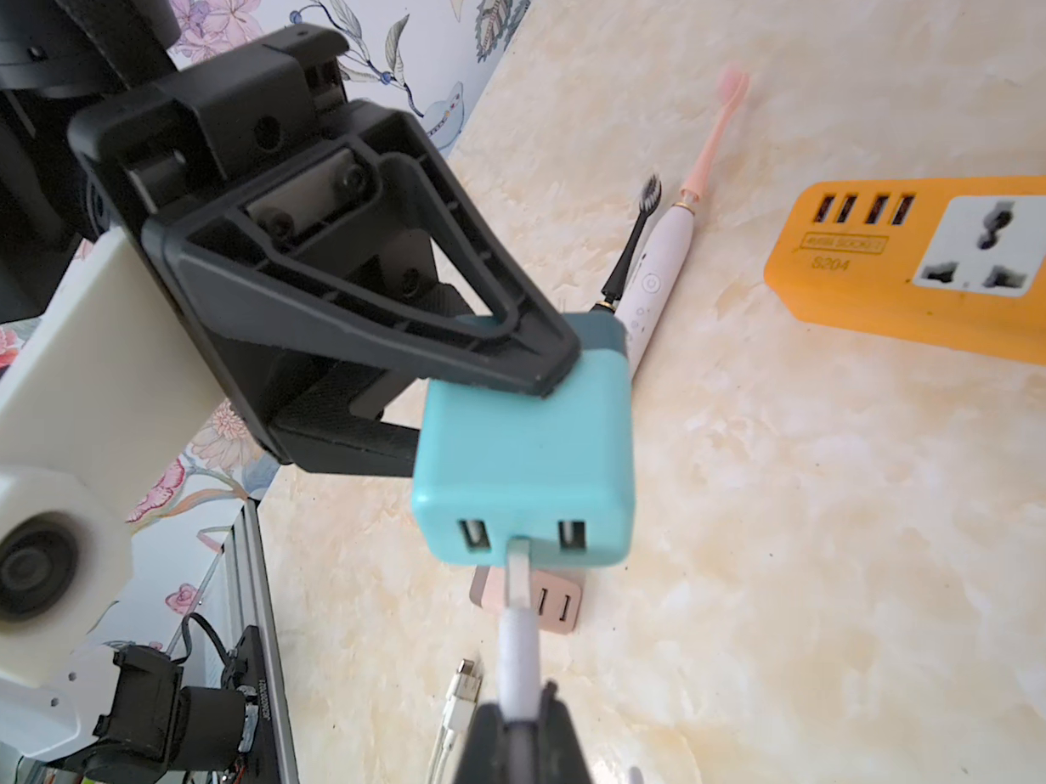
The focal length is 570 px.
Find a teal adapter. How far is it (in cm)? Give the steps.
Pixel: (522, 468)
Endpoints: (418, 446), (632, 439)
Apparent size = sqrt((632 - 418)^2 + (446 - 439)^2) = 214 px
True size: about 3.8 cm
Distance = focal length * true size / apparent size = 570 * 3.8 / 214 = 10.1 cm
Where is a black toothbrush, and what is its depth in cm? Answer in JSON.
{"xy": [613, 291], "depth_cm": 34.7}
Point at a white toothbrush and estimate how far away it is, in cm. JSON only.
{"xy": [664, 256], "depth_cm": 32.1}
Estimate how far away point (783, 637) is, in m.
0.225
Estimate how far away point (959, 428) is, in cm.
20.4
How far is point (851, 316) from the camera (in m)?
0.232
